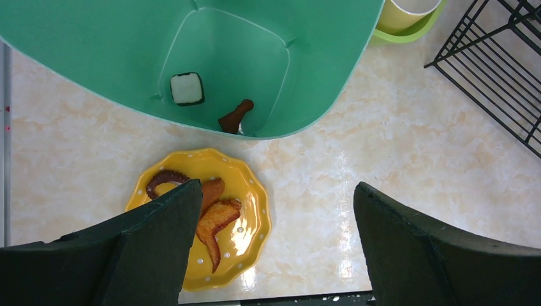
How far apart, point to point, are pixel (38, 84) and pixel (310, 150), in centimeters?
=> About 39 centimeters.
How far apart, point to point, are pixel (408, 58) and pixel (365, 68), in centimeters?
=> About 8 centimeters.
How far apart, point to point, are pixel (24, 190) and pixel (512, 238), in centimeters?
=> About 76 centimeters.
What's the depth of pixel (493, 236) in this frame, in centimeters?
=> It's 46 centimeters away.
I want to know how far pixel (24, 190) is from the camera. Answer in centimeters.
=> About 37 centimeters.
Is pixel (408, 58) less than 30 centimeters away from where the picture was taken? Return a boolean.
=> False
